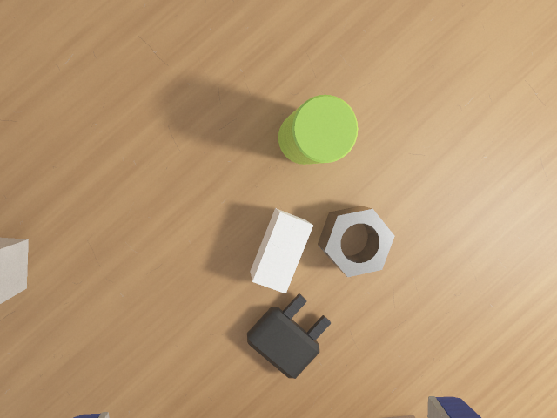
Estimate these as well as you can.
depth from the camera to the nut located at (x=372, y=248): 0.245 meters
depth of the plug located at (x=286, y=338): 0.241 meters
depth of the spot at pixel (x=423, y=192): 0.258 meters
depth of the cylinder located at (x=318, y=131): 0.189 meters
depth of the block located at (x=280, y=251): 0.225 meters
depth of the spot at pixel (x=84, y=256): 0.234 meters
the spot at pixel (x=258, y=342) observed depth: 0.239 meters
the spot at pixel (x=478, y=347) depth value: 0.275 meters
